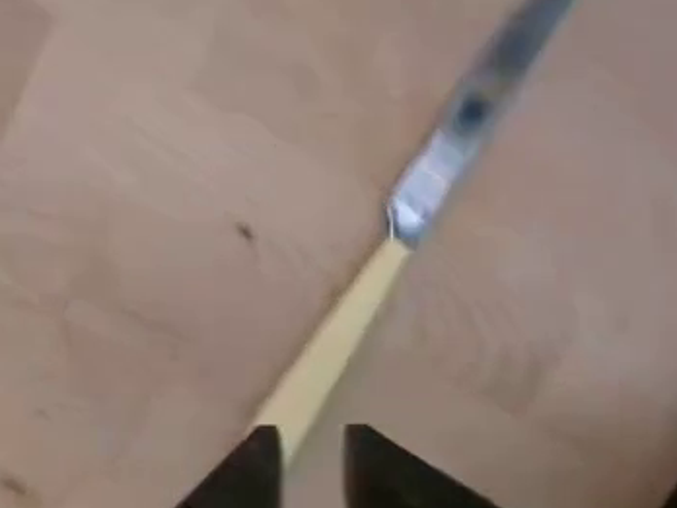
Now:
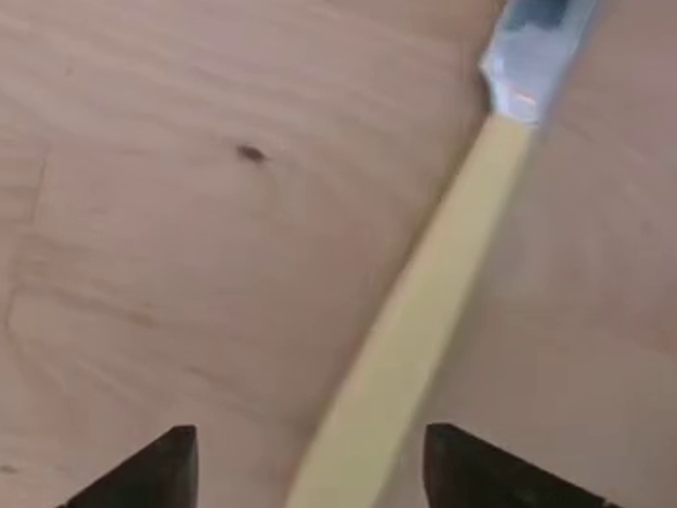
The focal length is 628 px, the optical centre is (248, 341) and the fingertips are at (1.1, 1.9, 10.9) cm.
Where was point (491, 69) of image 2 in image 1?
[393, 204]
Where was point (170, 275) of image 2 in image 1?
[180, 298]
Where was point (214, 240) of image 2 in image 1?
[213, 281]
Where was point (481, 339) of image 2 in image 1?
[364, 367]
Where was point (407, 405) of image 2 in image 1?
[315, 402]
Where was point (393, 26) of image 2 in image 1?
[342, 170]
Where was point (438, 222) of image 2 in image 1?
[350, 293]
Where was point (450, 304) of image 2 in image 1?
[349, 342]
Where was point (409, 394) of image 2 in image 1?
[318, 396]
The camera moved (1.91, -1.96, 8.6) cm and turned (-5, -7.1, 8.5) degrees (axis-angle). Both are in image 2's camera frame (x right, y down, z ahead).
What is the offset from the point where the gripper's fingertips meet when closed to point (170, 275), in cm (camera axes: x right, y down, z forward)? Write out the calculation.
In image 1: (180, 298)
Lens distortion: small
Without the rotation = (180, 298) rotated by (5, 7.1, -8.5) degrees = (248, 248)
Parallax in x = 248 - 170 = 78 px
Pixels from centre = 248 - 248 = 0 px
Depth = (focal length · move right - pixels from centre · move ahead) / parallax = (628 · 1.91 - 0 · 8.6) / 78 = (1199.48 - 0) / 78 = 1199.48 / 78 = 15.4 cm
Right of the camera = (x - centre x) · depth / focal length = (170 - 248) · 15.4 / 628 = -1.9 cm
Down from the camera = (y - centre y) · depth / focal length = (275 - 341) · 15.4 / 628 = -1.6 cm
From the fingertips = (right, down, depth) - fingertips = (-1.9, -1.6, 15.4) - (1.1, 1.9, 10.9) = (-3.0, -3.5, 4.5) cm
If I closed now, would that point be between the fingertips? no
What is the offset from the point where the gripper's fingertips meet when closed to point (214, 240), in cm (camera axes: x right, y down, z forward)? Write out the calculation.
In image 1: (213, 281)
Lens distortion: small
Without the rotation = (213, 281) rotated by (5, 7.1, -8.5) degrees = (278, 225)
Parallax in x = 278 - 214 = 64 px
Pixels from centre = 278 - 248 = 30 px
Depth = (focal length · move right - pixels from centre · move ahead) / parallax = (628 · 1.91 - 30 · 8.6) / 64 = (1199.48 - 258) / 64 = 941.48 / 64 = 14.7 cm
Right of the camera = (x - centre x) · depth / focal length = (214 - 248) · 14.7 / 628 = -0.8 cm
Down from the camera = (y - centre y) · depth / focal length = (240 - 341) · 14.7 / 628 = -2.4 cm
From the fingertips = (right, down, depth) - fingertips = (-0.8, -2.4, 14.7) - (1.1, 1.9, 10.9) = (-1.9, -4.3, 3.8) cm
If I closed now, would that point be between the fingertips? no
